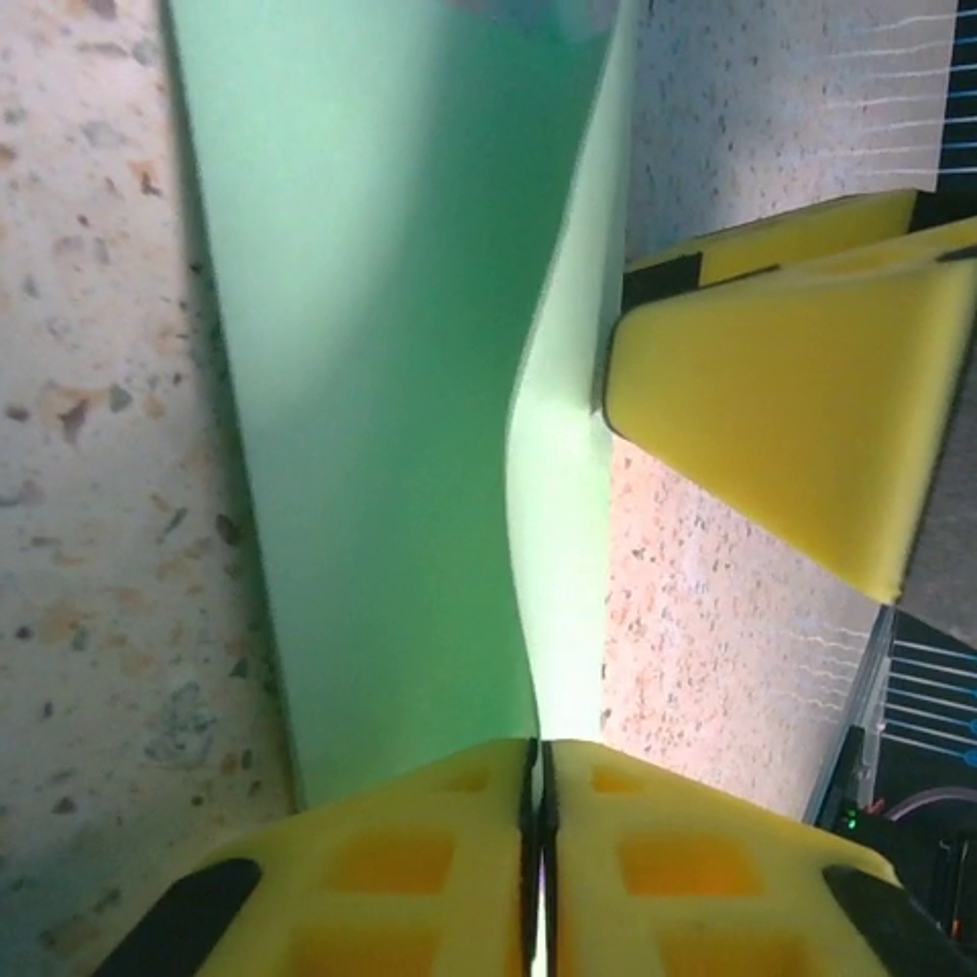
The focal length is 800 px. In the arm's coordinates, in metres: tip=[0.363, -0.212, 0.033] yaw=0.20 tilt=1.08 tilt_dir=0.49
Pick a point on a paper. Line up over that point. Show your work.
Paper: at (387, 143)
Where the gripper would land: (413, 736)
Gap right in the image ≈ -0.002 m
Gap up in the image ≈ 0.071 m
Image right, in the arm's axes = (cos(yaw), sin(yaw)) = (cos(0.20), sin(0.20)) = (0.980, 0.199)
Image up, in the arm's axes = (-sin(yaw), cos(yaw)) = (-0.199, 0.980)
Move = gap right * image right + gap up * image up = -0.002 * (0.980, 0.199) + 0.071 * (-0.199, 0.980) = (-0.016, 0.069) m
Goal = tip + move = (0.363, -0.212) + (-0.016, 0.069) = (0.347, -0.143) m
Distance to move = sqrt((-0.016)^2 + 0.069^2) = 0.071 m
Lined up before moving (within 0.02 m)? 0.071 >= 0.02, so no
